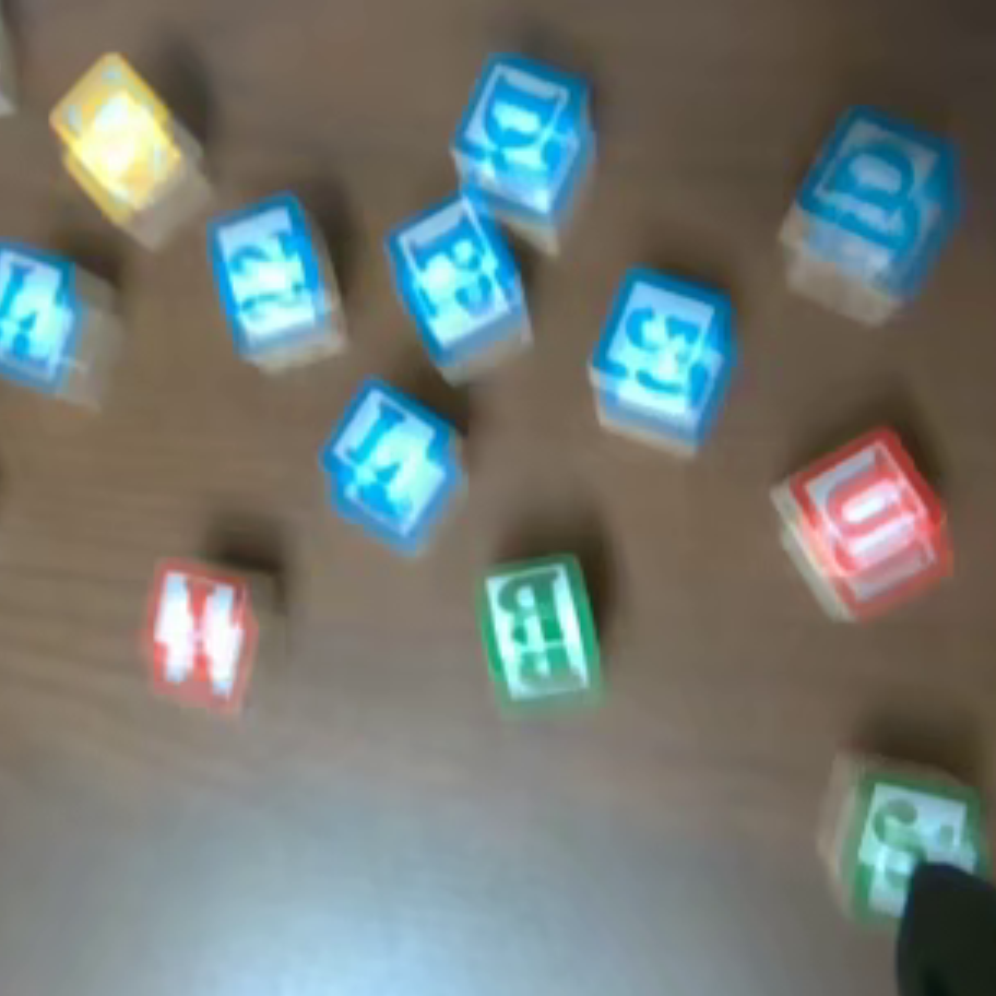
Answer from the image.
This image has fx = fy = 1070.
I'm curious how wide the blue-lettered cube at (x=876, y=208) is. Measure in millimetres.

Just about 39 mm.

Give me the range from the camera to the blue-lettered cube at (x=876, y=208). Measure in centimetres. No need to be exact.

Roughly 27 cm from the viewpoint.

